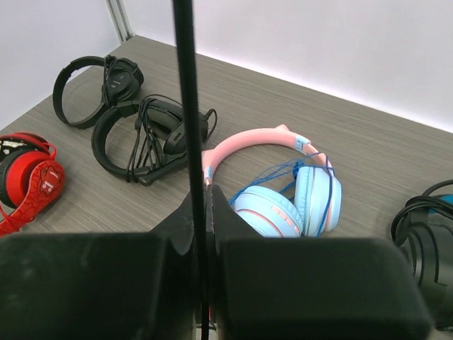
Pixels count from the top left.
1. Which side of the headphones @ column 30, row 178 is the midpoint between the thin headband and the headphones, right or left?
right
2. If a wiper moved leftward across the whole photo, which would it pass later, the headphones or the thin headband?
the headphones
